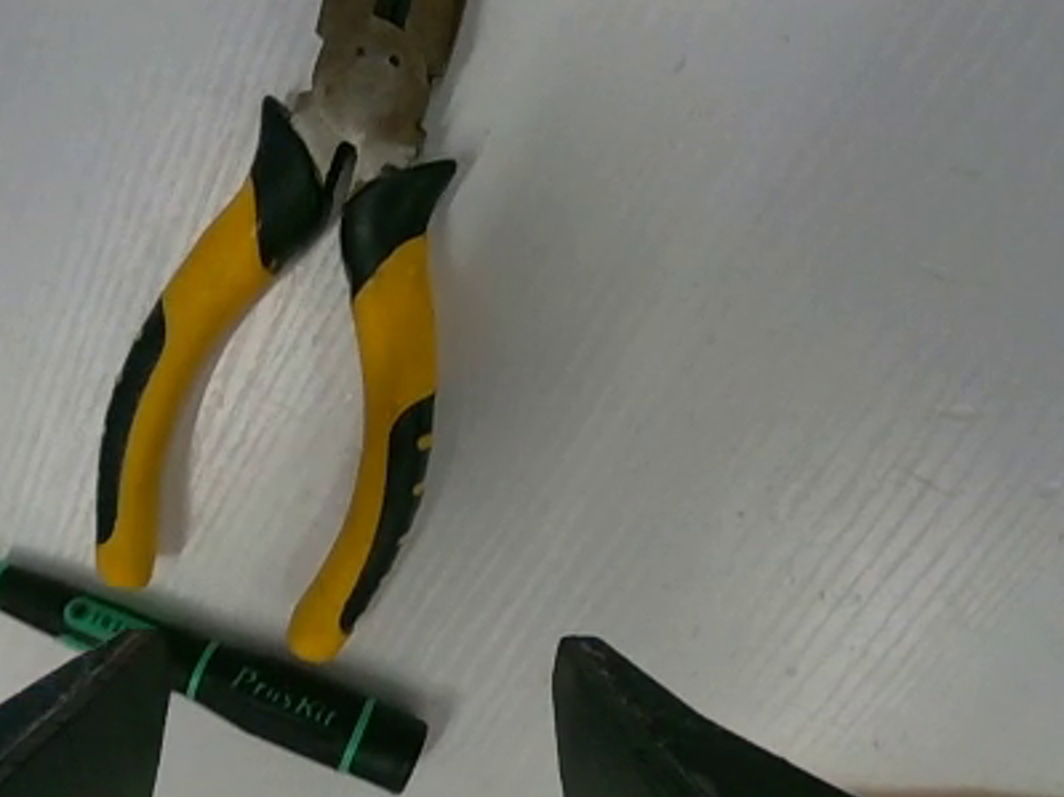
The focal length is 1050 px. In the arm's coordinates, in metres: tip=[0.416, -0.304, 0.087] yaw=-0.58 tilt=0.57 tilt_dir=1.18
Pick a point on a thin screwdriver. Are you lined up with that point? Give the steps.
Thin screwdriver: at (204, 678)
Going straight down, the gripper lands at: (395, 552)
Error right in the picture: about -0.040 m
Error up in the picture: about -0.031 m
Picture right, in the arm's axes = (cos(yaw), sin(yaw)) = (cos(-0.58), sin(-0.58)) = (0.836, -0.548)
Picture up, in the arm's axes = (-sin(yaw), cos(yaw)) = (0.548, 0.836)
Move = error right * picture right + error up * picture up = -0.040 * (0.836, -0.548) + (-0.031) * (0.548, 0.836) = (-0.050, -0.004) m
Goal = tip + move = (0.416, -0.304) + (-0.050, -0.004) = (0.366, -0.308) m
Length of the move = sqrt((-0.050)^2 + (-0.004)^2) = 0.050 m
Lined up (within 0.02 m)? 0.050 >= 0.02, so no
